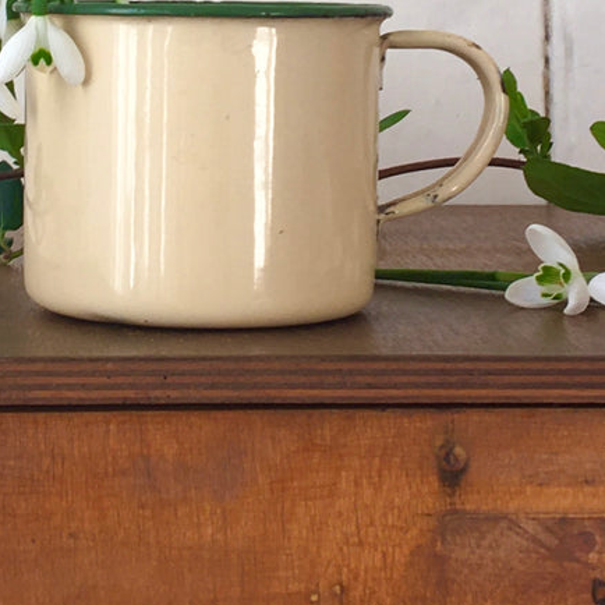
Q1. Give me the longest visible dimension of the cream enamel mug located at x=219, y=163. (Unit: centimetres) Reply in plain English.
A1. The longest visible dimension of the cream enamel mug located at x=219, y=163 is 11.4 cm.

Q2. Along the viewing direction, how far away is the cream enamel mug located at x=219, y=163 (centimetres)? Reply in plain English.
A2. The distance from the camera to the cream enamel mug located at x=219, y=163 is 50.0 cm.

